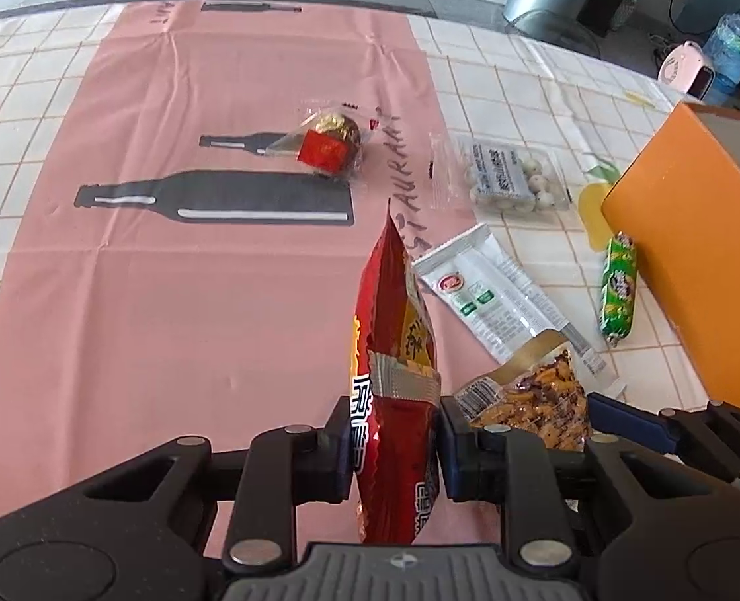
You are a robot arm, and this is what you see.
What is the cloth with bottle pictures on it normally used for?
It is normally used to cover and protect a table.
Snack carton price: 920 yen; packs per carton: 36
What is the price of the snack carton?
The snack carton costs 920 yen.
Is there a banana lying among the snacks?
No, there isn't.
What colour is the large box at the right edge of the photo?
The large box on the right is orange.
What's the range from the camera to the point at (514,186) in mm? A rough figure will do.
316 mm.
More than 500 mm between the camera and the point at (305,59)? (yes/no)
no
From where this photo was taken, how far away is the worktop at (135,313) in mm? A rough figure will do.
It's about 231 mm away.
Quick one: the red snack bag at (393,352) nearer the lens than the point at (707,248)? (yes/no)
yes
